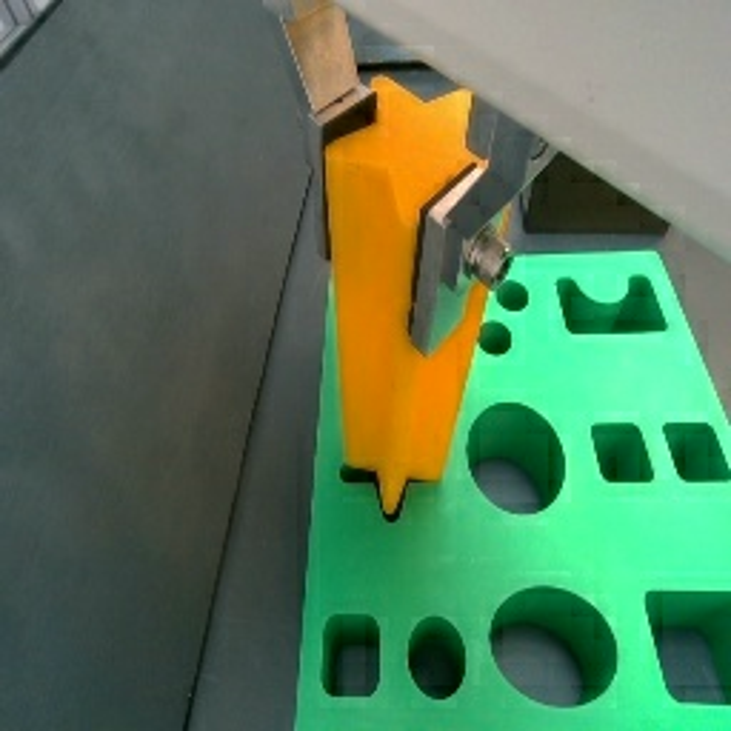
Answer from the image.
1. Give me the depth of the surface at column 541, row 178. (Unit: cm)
About 36.4 cm.
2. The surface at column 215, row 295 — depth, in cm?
About 32.7 cm.
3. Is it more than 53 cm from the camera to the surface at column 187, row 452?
No.
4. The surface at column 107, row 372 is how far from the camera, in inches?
About 10.1 in.
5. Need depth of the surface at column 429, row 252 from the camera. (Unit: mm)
About 128 mm.
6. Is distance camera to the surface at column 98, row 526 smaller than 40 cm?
Yes.
